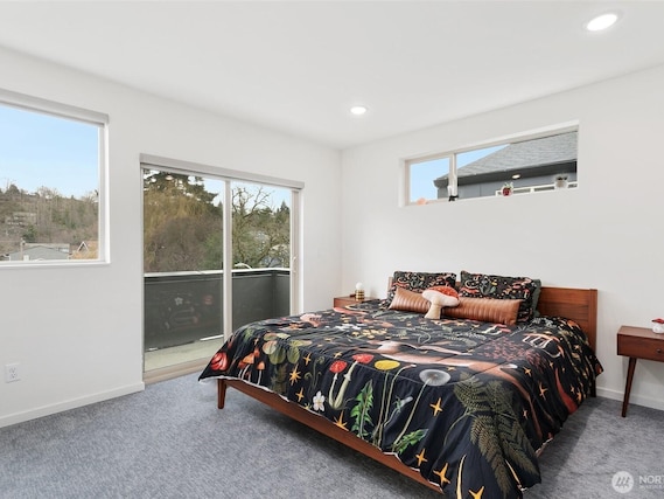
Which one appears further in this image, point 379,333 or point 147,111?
point 147,111

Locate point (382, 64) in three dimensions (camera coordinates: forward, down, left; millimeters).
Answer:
(2634, -1334, -366)

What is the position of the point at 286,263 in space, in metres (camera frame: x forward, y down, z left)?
(4.47, 0.17, 0.55)

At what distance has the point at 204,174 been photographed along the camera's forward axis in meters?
3.61

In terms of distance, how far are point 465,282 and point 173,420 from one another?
2.60 m

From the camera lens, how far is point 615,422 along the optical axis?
7.87ft

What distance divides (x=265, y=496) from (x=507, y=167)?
3313mm

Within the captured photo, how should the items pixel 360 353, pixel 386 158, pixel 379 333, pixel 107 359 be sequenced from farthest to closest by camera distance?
pixel 386 158
pixel 107 359
pixel 379 333
pixel 360 353

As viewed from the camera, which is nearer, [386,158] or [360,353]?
[360,353]

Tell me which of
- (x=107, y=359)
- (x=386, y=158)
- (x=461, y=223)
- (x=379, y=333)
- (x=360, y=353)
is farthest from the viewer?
(x=386, y=158)

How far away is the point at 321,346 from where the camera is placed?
2.21m

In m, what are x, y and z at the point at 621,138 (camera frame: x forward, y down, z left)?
(2.75, -0.86, -2.24)

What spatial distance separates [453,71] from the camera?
2706 mm

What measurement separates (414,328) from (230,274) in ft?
6.72

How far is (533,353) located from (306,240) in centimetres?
294

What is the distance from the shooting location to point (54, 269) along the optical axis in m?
2.72

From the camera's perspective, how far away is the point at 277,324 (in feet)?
8.92

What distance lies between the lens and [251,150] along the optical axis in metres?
3.94

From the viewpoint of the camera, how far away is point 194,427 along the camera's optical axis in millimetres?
2456

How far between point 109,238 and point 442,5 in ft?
9.46

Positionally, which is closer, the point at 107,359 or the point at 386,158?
the point at 107,359

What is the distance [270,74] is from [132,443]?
8.76 feet

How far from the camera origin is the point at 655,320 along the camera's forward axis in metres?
2.51
